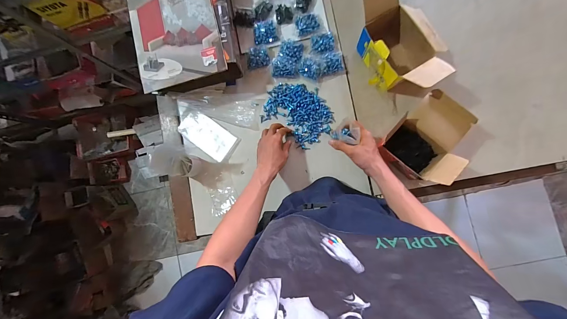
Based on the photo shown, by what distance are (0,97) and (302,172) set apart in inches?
69.76

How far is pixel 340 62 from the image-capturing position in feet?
2.114

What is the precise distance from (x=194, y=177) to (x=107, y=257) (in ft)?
4.216

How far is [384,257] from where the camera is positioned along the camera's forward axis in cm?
27.2

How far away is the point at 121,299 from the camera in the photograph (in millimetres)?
1441

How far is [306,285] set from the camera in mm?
231

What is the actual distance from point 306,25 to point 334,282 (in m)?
0.624

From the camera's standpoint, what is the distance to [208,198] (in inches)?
26.34

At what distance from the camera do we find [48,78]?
3.698ft

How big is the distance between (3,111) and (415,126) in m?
2.062

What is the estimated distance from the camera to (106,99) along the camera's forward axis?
1215 mm

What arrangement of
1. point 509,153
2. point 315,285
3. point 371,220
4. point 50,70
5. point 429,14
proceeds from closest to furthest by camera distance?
point 315,285 < point 371,220 < point 509,153 < point 429,14 < point 50,70

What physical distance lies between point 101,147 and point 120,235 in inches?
21.68

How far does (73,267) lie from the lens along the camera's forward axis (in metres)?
1.526

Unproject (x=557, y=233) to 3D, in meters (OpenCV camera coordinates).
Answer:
(1.436, 0.388, 1.295)

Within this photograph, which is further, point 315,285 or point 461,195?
point 461,195

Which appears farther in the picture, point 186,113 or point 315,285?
point 186,113

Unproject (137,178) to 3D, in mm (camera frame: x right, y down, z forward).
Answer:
(-889, 118, 1501)

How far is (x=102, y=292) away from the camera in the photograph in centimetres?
146.2

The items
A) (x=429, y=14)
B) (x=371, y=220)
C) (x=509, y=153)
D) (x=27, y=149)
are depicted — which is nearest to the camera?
(x=371, y=220)

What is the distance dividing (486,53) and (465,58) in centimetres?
5.0

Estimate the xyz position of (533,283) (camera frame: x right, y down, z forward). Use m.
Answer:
(1.436, 0.714, 1.422)

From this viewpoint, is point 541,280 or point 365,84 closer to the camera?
point 365,84
